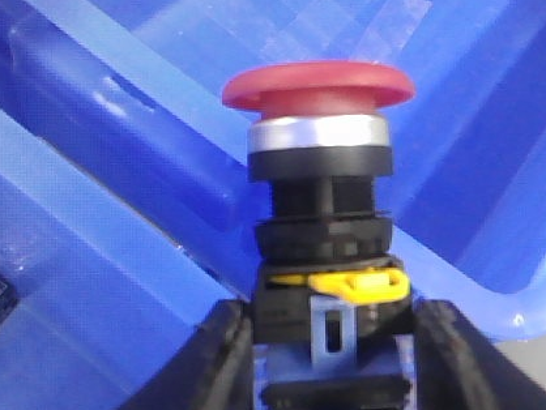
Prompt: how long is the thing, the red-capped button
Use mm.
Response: Approximately 34 millimeters.

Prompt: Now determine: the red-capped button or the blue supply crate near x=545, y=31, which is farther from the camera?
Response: Farther: the blue supply crate

